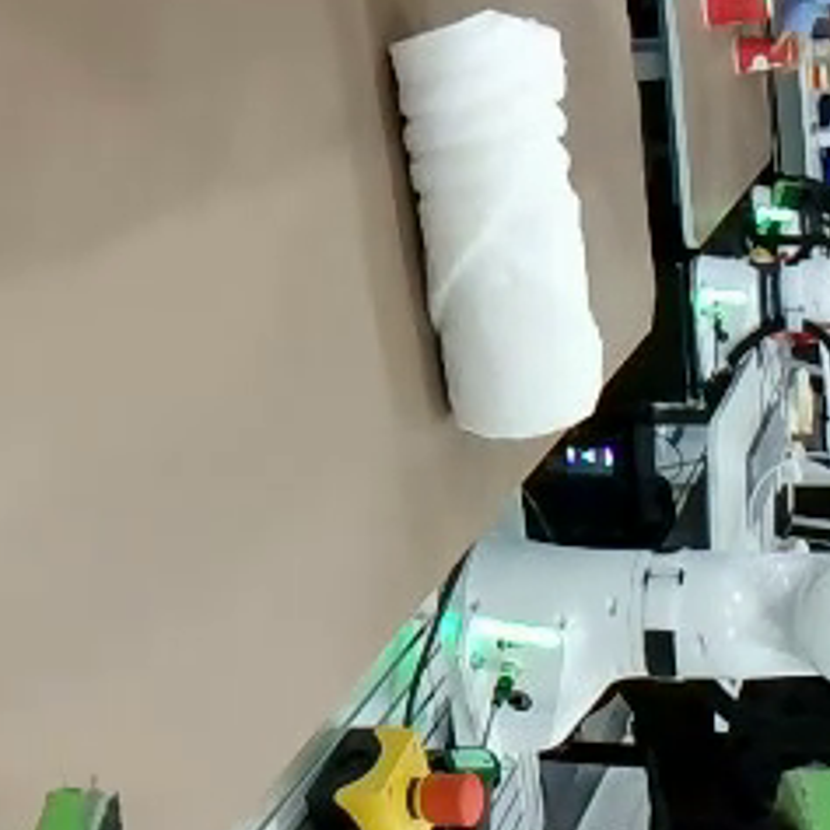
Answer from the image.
Need to know how long the white towel is before moving on. (in m)
0.208 m

More than 0.2 m wide: is that true of the white towel?
No

distance camera the white towel
(in m)
0.594 m

